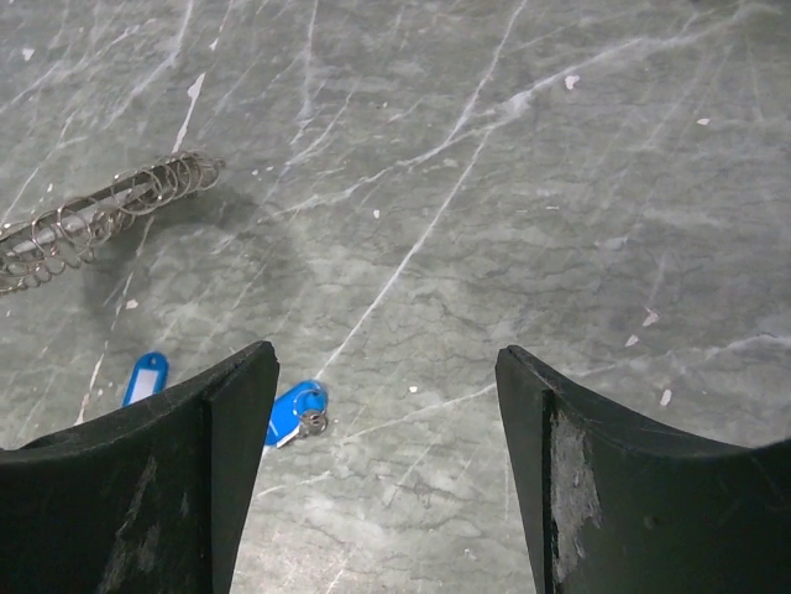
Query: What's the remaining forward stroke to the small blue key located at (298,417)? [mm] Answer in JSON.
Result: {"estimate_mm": 39}
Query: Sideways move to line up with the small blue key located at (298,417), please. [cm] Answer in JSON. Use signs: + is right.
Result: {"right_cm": -5.8}
